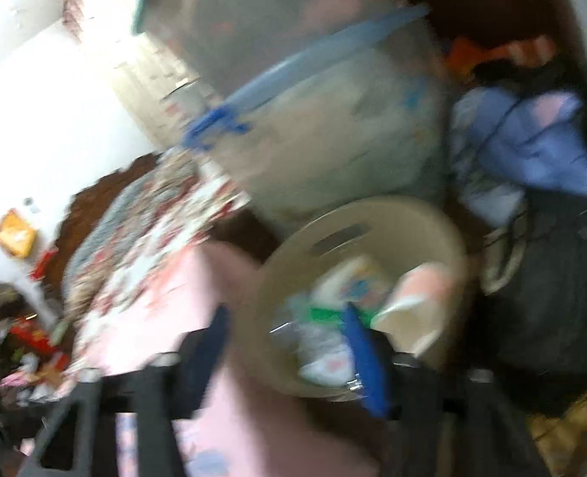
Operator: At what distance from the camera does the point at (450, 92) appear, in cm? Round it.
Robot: Approx. 47 centimeters.
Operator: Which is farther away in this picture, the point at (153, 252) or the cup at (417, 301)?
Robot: The point at (153, 252).
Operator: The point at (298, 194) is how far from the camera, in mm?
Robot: Approx. 446 millimeters.
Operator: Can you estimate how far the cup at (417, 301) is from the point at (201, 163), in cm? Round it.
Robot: Approx. 163 centimeters.
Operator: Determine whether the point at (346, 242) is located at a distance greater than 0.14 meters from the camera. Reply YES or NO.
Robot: YES.
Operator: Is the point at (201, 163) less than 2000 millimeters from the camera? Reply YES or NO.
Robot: YES.
